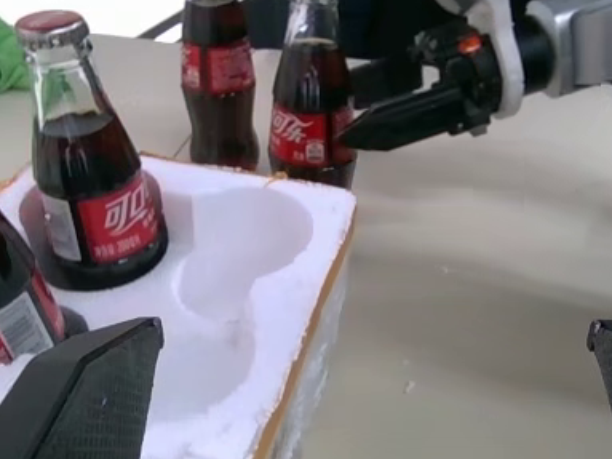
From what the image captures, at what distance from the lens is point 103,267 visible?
0.300 metres

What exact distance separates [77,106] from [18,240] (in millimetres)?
70

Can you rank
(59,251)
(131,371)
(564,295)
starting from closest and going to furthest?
(131,371)
(59,251)
(564,295)

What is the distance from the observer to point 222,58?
18.38 inches

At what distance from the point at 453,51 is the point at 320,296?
181 millimetres

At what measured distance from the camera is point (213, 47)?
0.462 m

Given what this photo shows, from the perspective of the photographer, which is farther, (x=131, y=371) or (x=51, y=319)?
(x=51, y=319)

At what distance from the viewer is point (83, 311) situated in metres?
0.296

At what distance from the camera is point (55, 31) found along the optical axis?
26.6cm

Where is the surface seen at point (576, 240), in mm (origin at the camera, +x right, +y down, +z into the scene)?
(197, 8, 456)

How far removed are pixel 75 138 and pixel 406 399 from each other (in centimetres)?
21.0

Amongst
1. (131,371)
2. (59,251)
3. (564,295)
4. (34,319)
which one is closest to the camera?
(131,371)

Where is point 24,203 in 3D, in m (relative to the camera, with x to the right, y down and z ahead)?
(-0.136, -0.012, 0.310)

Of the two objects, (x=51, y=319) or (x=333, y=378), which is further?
(x=333, y=378)

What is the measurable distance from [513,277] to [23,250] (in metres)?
0.305

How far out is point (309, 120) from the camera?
0.384 meters

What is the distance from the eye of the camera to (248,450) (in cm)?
19.5

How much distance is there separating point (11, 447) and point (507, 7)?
361mm

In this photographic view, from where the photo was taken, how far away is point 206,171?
336mm

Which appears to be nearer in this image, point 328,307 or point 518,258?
point 328,307

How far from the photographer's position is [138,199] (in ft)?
0.998

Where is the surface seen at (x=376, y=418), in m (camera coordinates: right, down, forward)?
(0.037, 0.099, 0.324)
